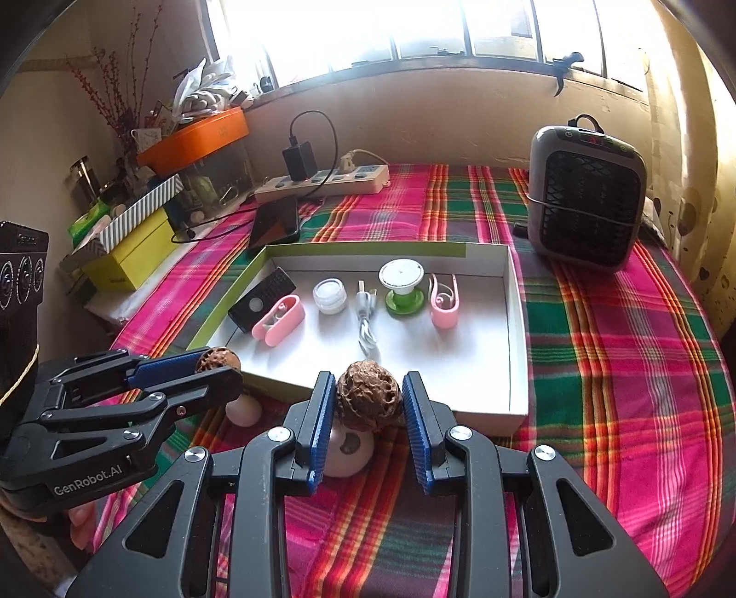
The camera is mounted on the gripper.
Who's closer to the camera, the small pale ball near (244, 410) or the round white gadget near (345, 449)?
The round white gadget.
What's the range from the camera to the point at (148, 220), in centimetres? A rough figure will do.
The camera is 39 cm from the point at (148, 220).
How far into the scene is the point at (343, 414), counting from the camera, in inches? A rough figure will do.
The camera is 4 in from the point at (343, 414).
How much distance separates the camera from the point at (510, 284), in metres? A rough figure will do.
About 0.20 m from the camera.
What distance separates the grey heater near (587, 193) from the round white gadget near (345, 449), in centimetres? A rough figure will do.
Best guess: 26 cm.
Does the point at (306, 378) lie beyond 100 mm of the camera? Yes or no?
yes
